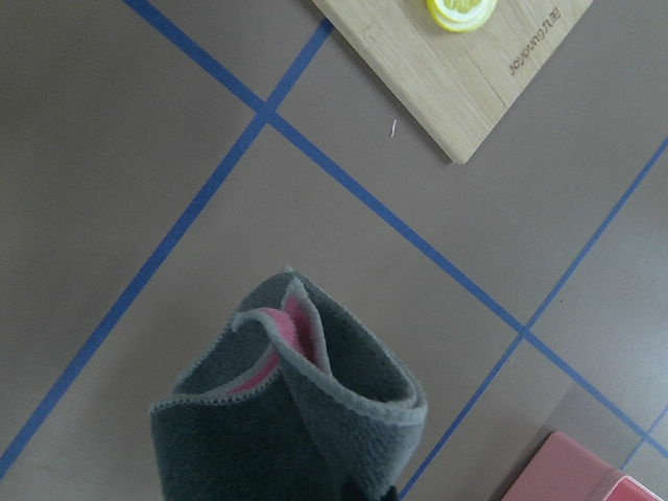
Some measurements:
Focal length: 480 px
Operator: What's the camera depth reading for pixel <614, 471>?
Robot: Around 57.9 centimeters.
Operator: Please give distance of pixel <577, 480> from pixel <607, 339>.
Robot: It comes to 18.3 centimeters.
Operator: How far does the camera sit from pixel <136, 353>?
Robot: Maybe 38.1 centimeters.
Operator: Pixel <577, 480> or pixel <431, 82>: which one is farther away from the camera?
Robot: The more distant is pixel <577, 480>.
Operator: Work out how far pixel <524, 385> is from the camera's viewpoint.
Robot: 60.0 centimeters from the camera.
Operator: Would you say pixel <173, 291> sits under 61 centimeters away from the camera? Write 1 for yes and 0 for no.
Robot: 1
